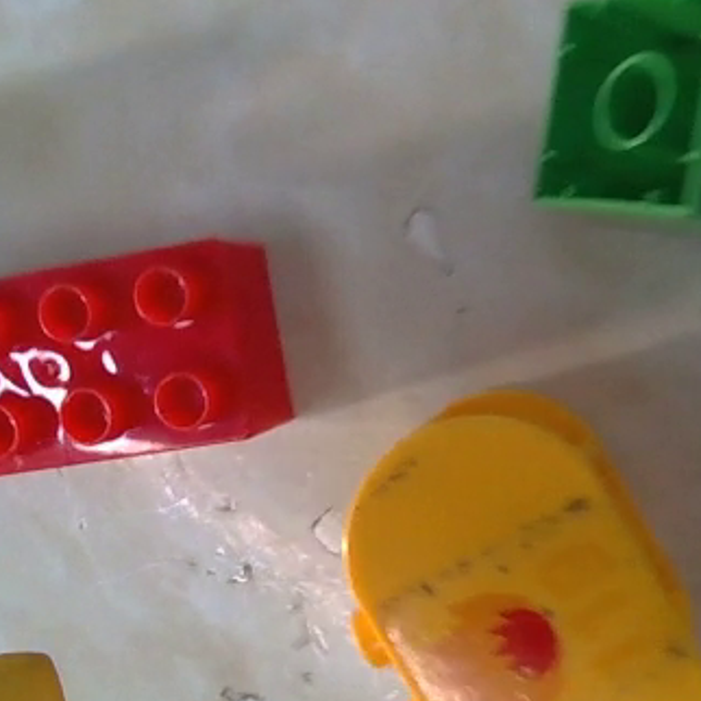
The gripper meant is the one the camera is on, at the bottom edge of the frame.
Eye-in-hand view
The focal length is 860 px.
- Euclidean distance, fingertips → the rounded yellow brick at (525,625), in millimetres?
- roughly 24 millimetres
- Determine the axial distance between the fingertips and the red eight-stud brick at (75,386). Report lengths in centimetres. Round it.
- Close to 5 centimetres.
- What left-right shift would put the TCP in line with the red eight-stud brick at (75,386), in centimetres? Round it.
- Approximately 6 centimetres to the left.
